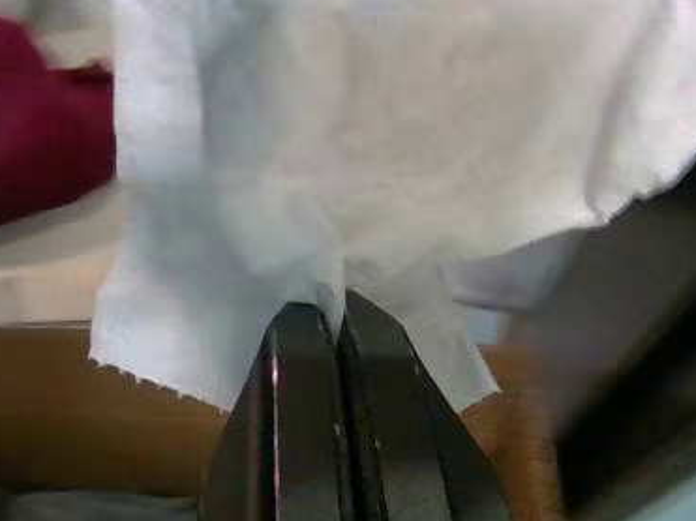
Q: Tell me how far it is between the spot at (14, 167) and the spot at (376, 495). Answer in inches.
A: 34.7 in.
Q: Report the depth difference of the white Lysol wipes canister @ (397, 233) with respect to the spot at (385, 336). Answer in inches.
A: Not in the image.
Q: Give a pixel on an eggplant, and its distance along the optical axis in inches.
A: Not in the image.
